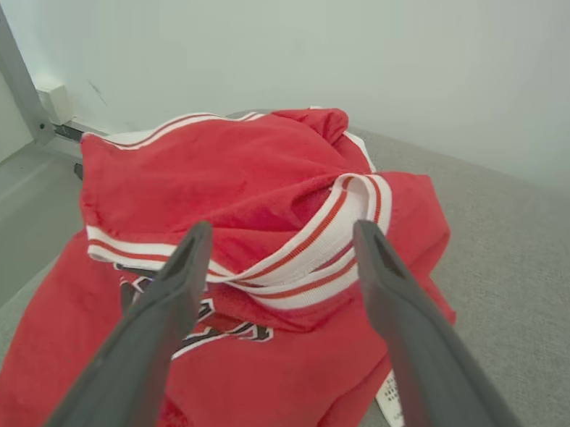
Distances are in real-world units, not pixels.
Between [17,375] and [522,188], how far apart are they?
1.338 ft

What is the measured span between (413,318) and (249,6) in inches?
22.40

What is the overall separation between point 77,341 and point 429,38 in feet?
1.64

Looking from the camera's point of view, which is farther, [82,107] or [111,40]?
[82,107]

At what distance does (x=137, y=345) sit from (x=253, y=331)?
95mm

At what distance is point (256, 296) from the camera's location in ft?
0.52

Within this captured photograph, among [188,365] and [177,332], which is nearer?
[177,332]

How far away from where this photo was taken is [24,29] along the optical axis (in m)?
0.76

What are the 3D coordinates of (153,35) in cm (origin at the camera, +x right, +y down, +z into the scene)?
(-23.4, -32.0, 62.9)

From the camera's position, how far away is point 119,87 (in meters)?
0.75

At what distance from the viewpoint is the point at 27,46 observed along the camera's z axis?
2.590 ft

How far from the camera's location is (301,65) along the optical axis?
55.1 cm

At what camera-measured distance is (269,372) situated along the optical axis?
0.14 meters

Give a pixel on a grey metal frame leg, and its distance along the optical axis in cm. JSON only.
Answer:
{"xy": [6, 53], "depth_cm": 66.2}

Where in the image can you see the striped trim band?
(315, 242)

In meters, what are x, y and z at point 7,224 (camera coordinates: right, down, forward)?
(-0.632, 0.025, 0.780)

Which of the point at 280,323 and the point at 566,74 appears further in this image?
the point at 566,74

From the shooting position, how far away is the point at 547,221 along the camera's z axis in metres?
0.29

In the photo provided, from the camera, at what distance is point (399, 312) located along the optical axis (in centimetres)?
7.7
